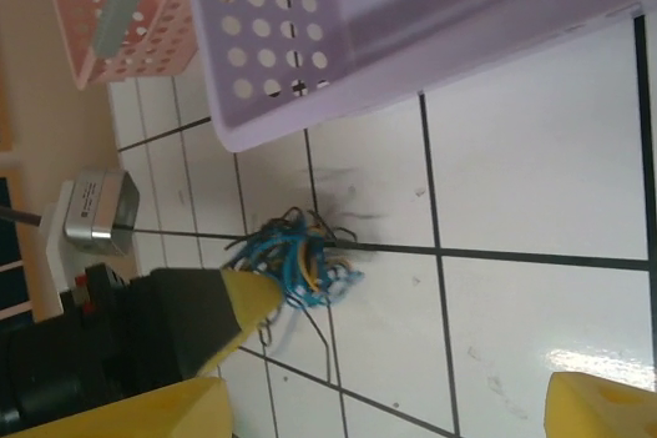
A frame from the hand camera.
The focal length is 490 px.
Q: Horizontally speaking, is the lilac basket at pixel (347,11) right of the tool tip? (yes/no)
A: No.
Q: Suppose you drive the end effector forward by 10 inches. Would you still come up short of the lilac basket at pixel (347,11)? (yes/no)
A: No.
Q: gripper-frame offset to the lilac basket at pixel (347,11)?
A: Left: 0.7 inches, up: 2.1 inches, forward: 8.4 inches.
